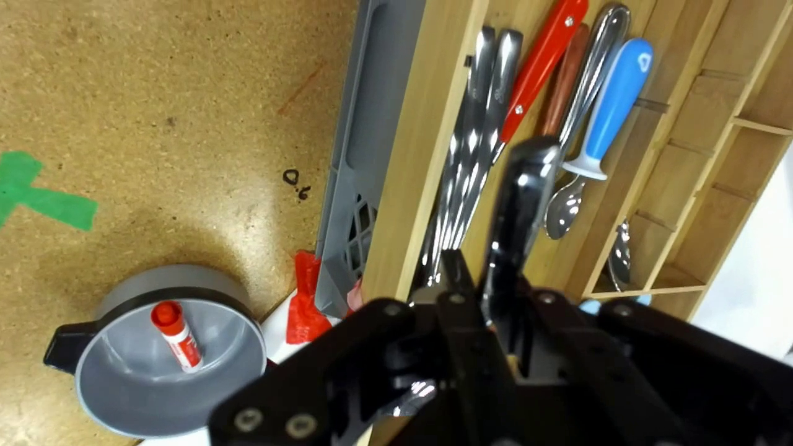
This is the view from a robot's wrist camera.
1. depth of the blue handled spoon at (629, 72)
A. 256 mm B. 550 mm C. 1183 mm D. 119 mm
A.
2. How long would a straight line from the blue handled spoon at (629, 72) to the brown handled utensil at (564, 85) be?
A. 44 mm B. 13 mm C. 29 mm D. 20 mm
A.
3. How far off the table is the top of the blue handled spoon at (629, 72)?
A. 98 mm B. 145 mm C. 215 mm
B.
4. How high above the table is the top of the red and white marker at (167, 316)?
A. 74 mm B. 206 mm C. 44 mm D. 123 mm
A.
